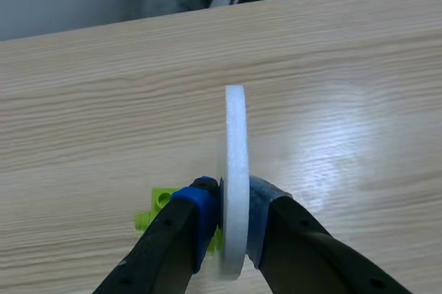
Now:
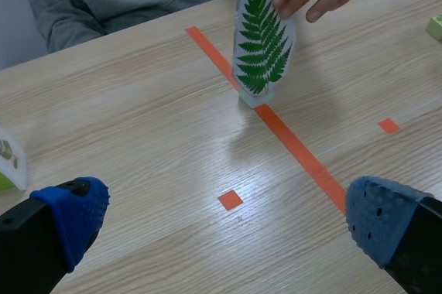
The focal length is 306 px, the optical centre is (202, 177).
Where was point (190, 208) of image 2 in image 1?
out of view
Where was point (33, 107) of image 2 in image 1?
[193, 136]
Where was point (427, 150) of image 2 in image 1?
out of view
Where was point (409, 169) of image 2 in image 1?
out of view
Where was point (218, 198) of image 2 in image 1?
out of view
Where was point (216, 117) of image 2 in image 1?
out of view
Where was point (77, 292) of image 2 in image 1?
out of view
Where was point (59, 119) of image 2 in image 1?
hidden
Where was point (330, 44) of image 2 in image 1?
out of view
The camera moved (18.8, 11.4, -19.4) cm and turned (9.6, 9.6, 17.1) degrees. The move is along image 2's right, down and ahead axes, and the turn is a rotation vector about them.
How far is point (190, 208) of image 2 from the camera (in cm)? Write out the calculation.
Match in image 1: out of view, so can't triangulate
Depth ≈ 31.7 cm
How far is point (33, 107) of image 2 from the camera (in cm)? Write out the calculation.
Match in image 1: (193, 136)
Lens distortion: small
With the camera's turn undone = (193, 136) rotated by (-9.6, -9.6, -17.1) degrees = (138, 199)
Disparity in x = 138 − 33 = 105 px
Pixels from centre = 138 − 202 = -64 px
Depth = (focal length × move right − pixels from centre × move ahead) ÷ disparity = (306 × 18.8 − (-64) × (-19.4)) ÷ 105 = (5752.8 − 1241.6) ÷ 105 = 4511.2 ÷ 105 = 43.0 cm
